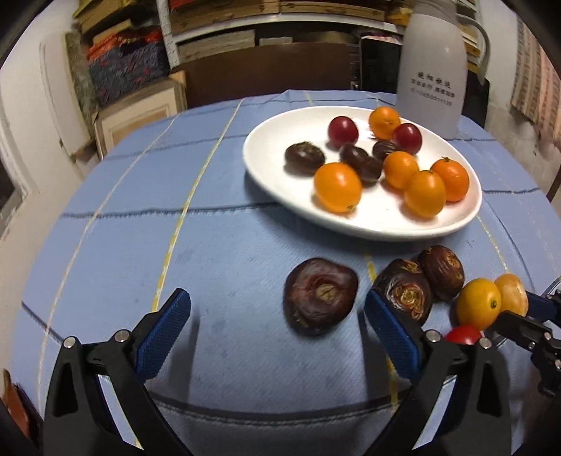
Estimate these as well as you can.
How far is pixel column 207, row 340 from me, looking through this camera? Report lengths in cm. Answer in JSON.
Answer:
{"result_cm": 11.8}
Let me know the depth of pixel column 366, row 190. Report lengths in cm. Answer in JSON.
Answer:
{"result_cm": 18.3}
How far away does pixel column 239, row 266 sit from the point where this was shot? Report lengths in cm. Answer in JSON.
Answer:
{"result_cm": 15.4}
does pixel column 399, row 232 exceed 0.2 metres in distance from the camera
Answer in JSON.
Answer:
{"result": false}
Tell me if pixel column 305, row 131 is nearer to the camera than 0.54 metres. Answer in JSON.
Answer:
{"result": true}
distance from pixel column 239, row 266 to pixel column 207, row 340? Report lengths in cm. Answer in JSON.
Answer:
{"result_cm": 5.8}
